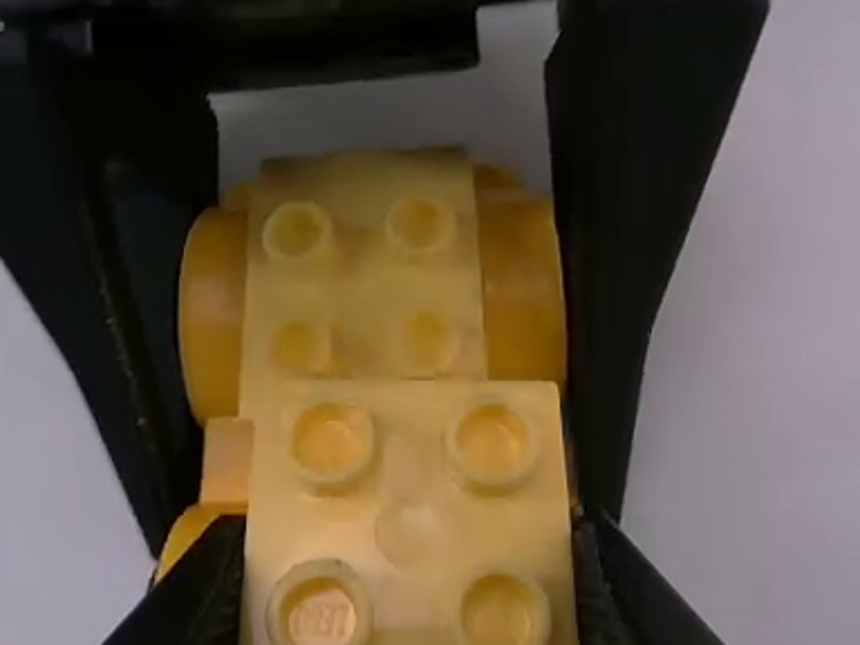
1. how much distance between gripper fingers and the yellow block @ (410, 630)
1.3 centimetres
